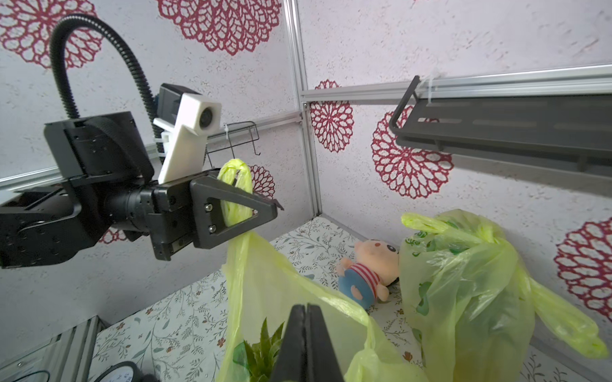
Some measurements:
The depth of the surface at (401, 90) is 18.3 in.
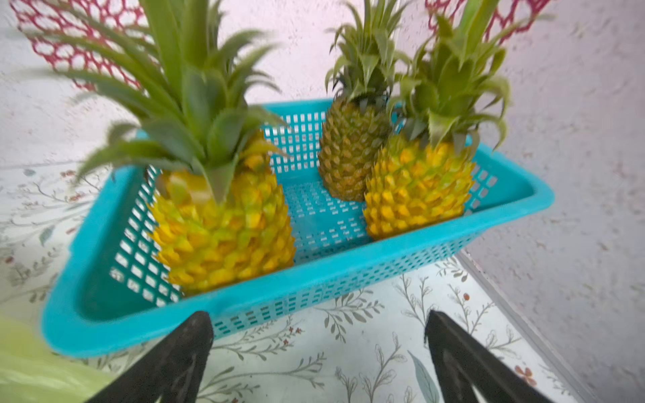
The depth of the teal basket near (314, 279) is 4.8 in.
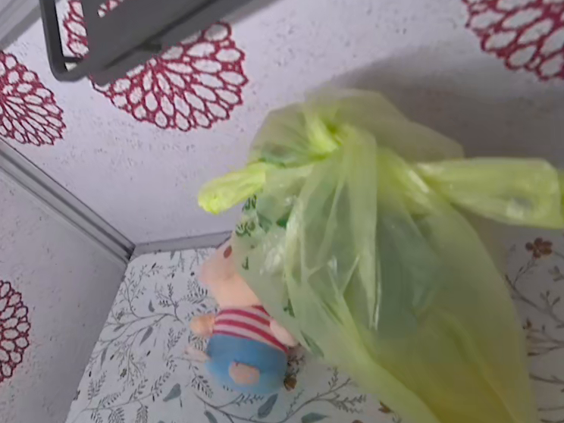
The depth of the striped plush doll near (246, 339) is 21.1 in.
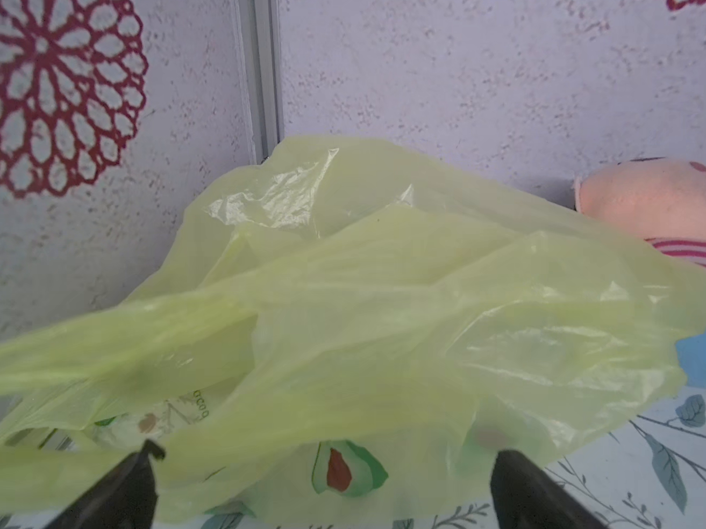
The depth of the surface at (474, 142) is 15.4 in.
